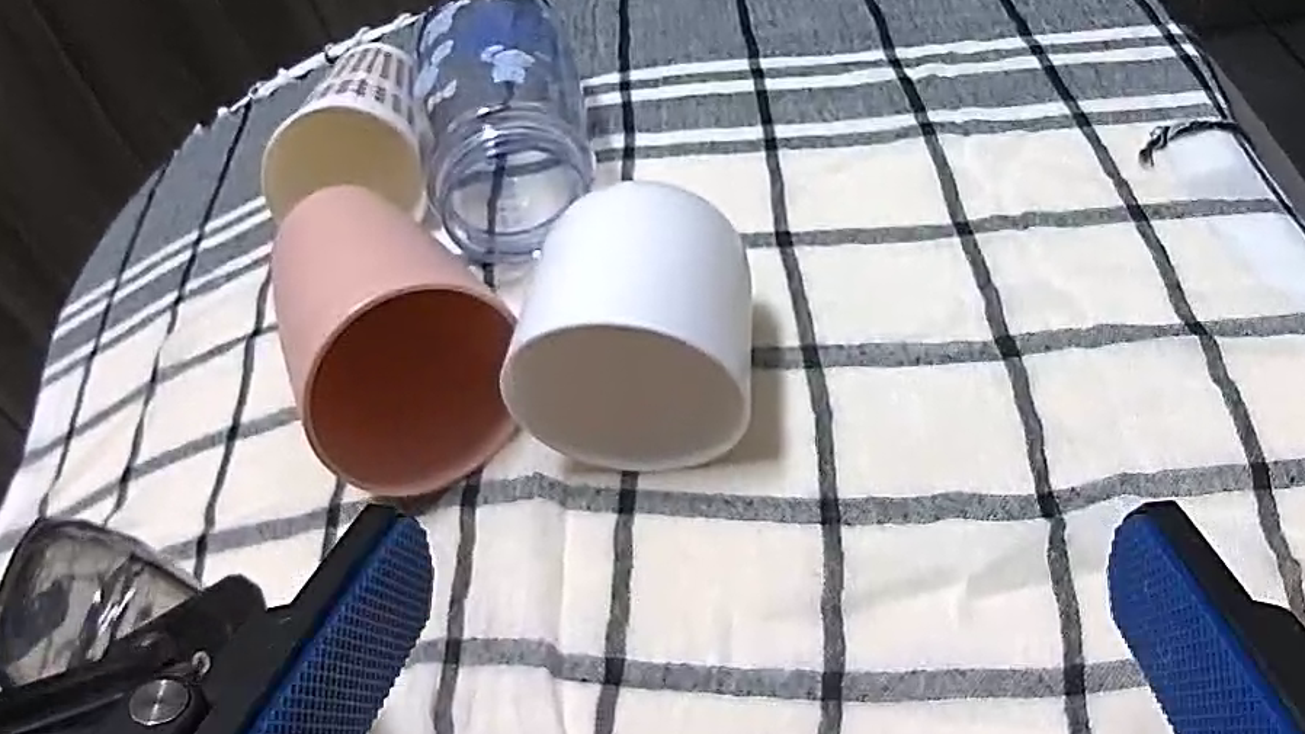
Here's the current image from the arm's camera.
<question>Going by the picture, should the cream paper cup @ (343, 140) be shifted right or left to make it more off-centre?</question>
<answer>left</answer>
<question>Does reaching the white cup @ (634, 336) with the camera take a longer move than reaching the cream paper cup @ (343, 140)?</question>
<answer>no</answer>
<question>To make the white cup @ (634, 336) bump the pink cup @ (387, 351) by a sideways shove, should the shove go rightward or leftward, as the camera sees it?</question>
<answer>leftward</answer>
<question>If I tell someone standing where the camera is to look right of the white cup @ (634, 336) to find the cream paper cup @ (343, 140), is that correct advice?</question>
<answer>no</answer>
